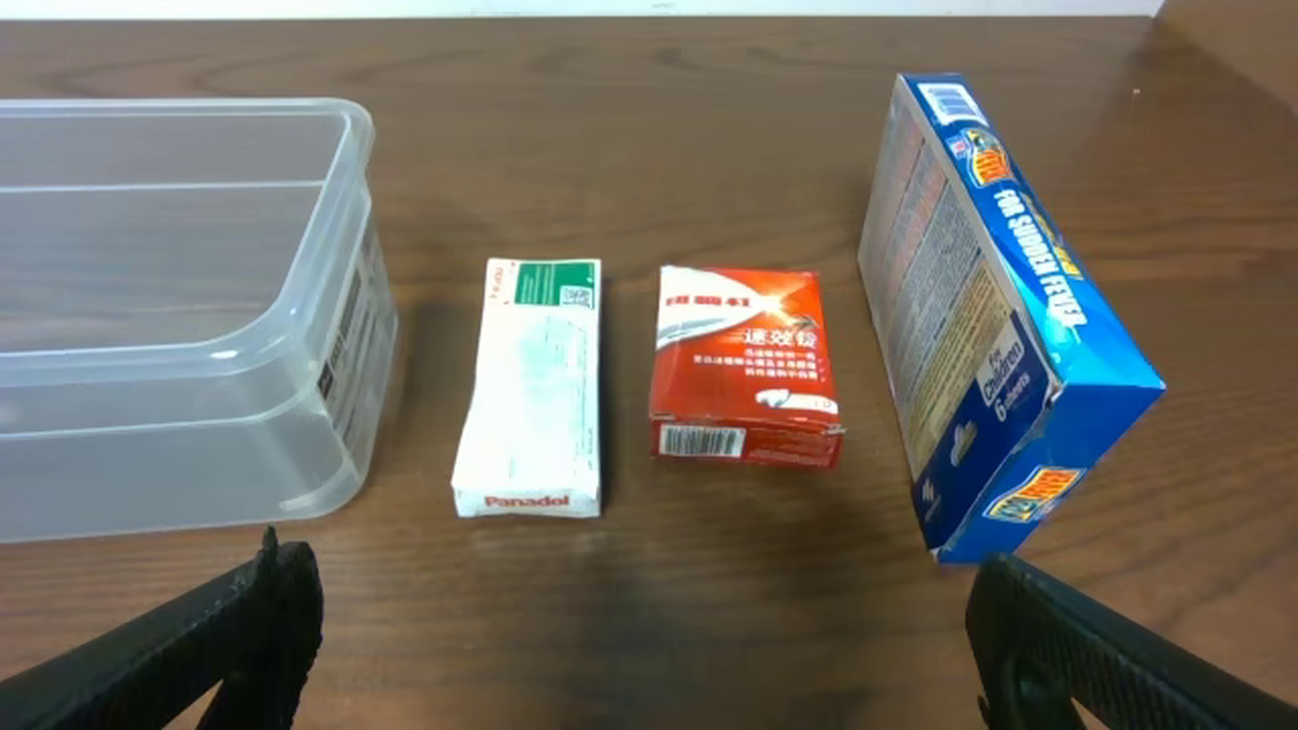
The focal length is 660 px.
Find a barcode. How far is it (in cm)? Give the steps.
Position in the image: (686, 439)
Edges: (662, 439), (741, 444)
Span in pixels = sqrt((741 - 662)^2 + (444 - 439)^2) = 79 px
Actual span ≈ 2.9 cm
Distance = focal length * actual span / span in pixels = 660 * 2.9 / 79 = 24.2 cm
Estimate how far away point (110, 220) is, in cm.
27.6
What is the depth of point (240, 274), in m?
0.300
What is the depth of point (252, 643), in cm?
7.9
